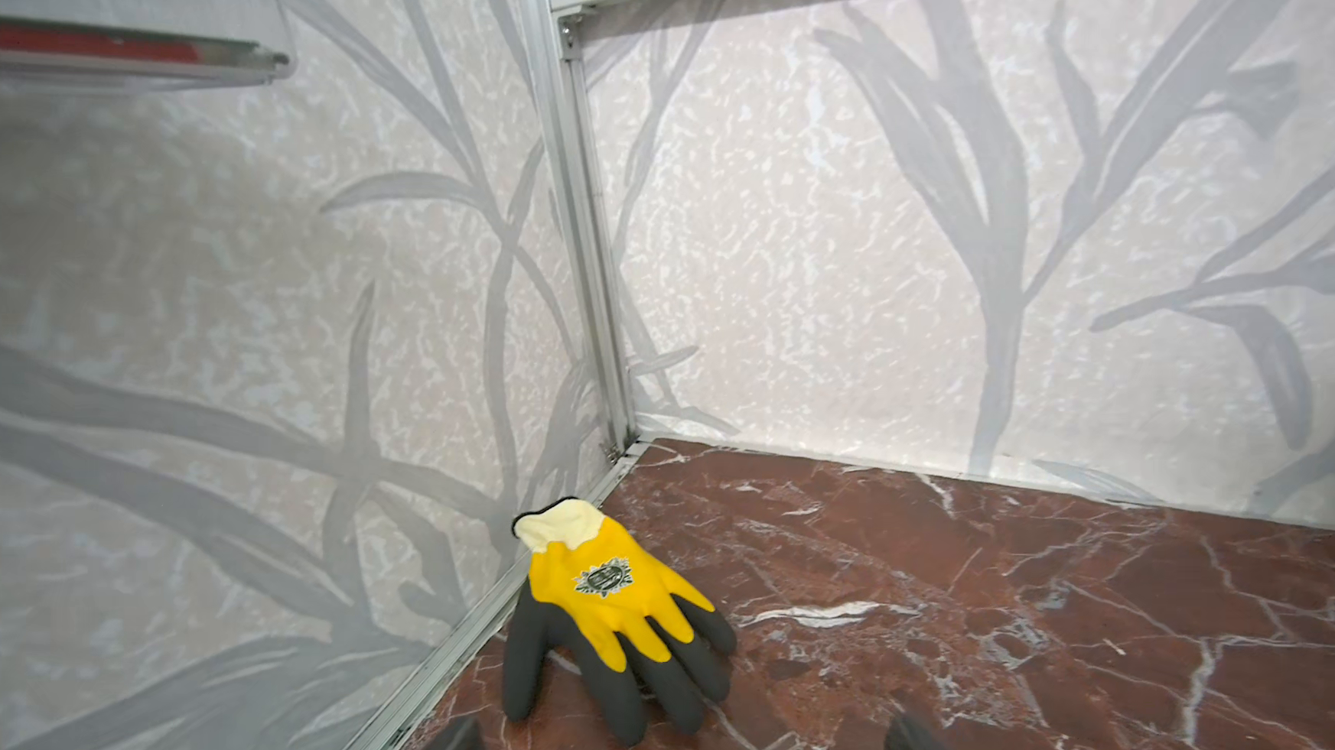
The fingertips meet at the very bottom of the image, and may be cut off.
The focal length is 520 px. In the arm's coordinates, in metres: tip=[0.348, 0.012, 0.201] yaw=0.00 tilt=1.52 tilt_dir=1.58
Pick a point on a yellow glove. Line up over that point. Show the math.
Yellow glove: at (613, 600)
Going straight down, the gripper lands: below the picture
Gap right in the picture: about -0.059 m
Gap up in the picture: about 0.206 m
Picture right, in the arm's axes = (cos(yaw), sin(yaw)) = (cos(0.00), sin(0.00)) = (1.000, 0.000)
Picture up, in the arm's axes = (-sin(yaw), cos(yaw)) = (0.000, 1.000)
Move = gap right * picture right + gap up * picture up = -0.059 * (1.000, 0.000) + 0.206 * (0.000, 1.000) = (-0.059, 0.206) m
New position = tip + move = (0.348, 0.012) + (-0.059, 0.206) = (0.289, 0.218) m
Distance to move = sqrt((-0.059)^2 + 0.206^2) = 0.214 m
Lined up before the move (within 0.02 m)? 0.214 >= 0.02, so no
